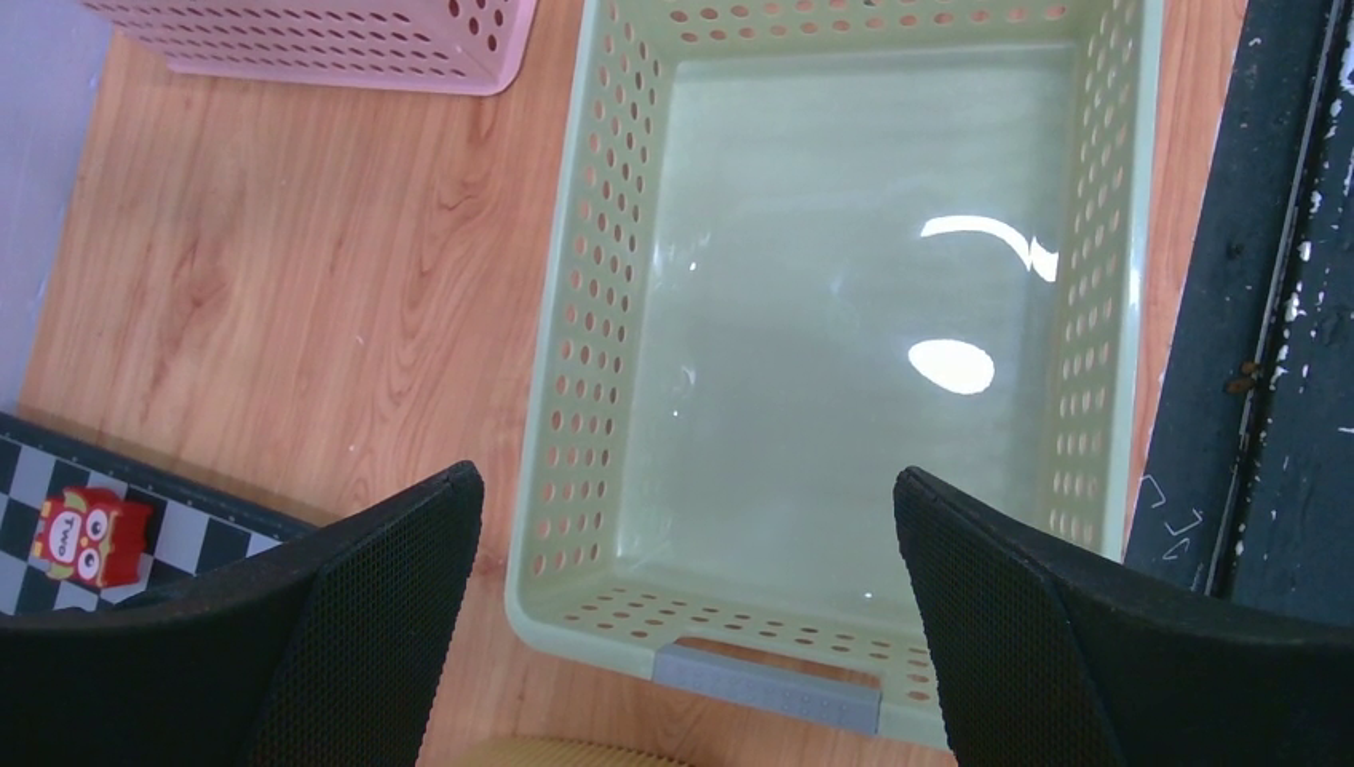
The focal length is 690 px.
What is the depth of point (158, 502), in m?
0.42
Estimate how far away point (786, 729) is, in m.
0.31
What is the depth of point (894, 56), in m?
0.33
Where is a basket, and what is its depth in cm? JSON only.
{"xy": [843, 280], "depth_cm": 32.3}
